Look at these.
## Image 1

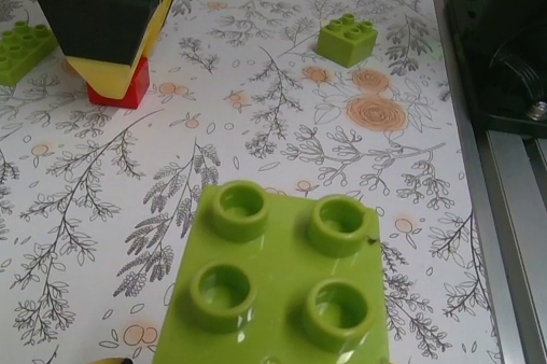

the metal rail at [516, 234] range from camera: 8 inches
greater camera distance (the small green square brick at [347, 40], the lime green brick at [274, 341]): the small green square brick
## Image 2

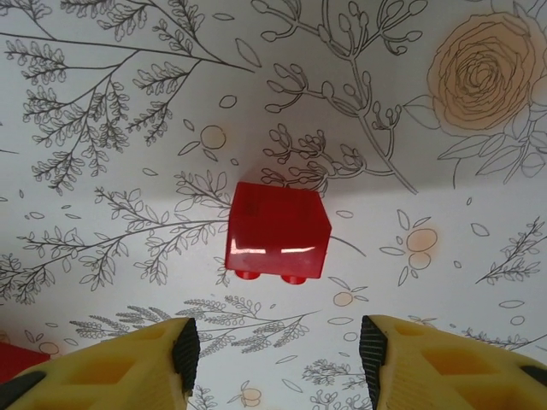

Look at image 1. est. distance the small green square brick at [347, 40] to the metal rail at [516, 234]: 7 inches
